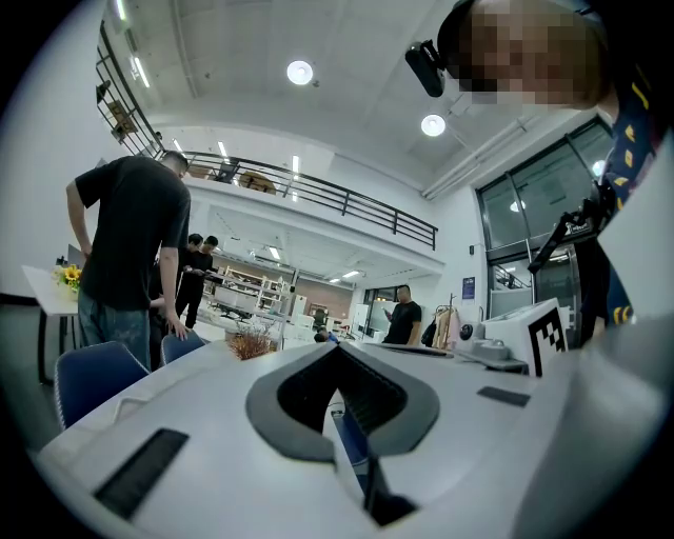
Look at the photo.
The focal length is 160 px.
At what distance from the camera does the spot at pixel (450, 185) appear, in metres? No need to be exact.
3.29 m
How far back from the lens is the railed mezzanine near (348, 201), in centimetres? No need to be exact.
331 cm
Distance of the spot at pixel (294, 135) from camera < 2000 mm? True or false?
false
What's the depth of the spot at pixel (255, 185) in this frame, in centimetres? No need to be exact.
309 cm
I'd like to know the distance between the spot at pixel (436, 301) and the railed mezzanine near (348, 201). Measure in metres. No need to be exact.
3.07 m
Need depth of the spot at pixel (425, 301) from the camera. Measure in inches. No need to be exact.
144 in
